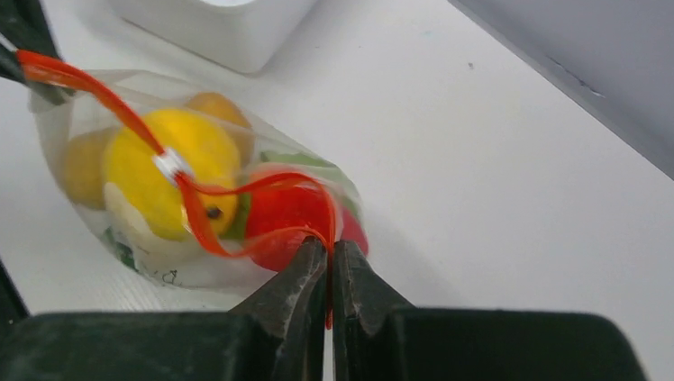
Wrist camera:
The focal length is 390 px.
distance from camera to point x=205, y=214? In m, please. Number only.
0.166

Point x=441, y=71 vs point x=356, y=306, which is nearer the lens?
point x=356, y=306

How far from the camera would you say point x=42, y=9 is? In m, please. Number only.
0.210

From where this photo was taken, how far away is point x=528, y=209? In m, please. Number only.
0.479

0.4 m — is point x=494, y=202 closer than that to the camera? (Y/N)
N

How far back from the lens is point x=580, y=20? In m, please. Number only.
0.521

If you stretched a string from point x=356, y=306 straight to point x=42, y=9, how long would it be? In m, please. Number only.
0.241

